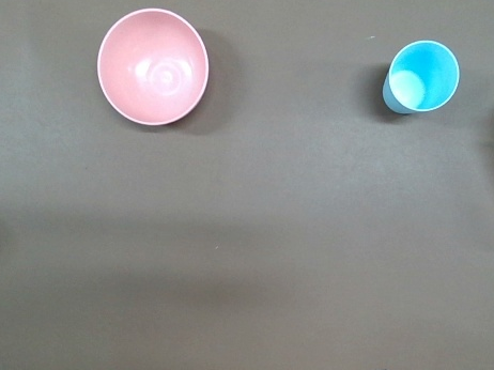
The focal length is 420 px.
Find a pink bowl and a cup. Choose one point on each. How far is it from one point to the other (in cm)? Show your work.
Pink bowl: at (153, 66), depth ≈ 53.0 cm
Cup: at (421, 80), depth ≈ 53.2 cm
Difference in the image plane ≈ 34.7 cm
Depth difference = 53.2 − 53.0 = 0.2 cm
Total distance = √(difference in the image plane² + depth difference²) = √(34.7² + 0.2²) = 34.7 cm
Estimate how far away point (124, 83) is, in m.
0.520
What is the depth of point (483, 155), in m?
0.542
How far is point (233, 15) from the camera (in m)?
0.534
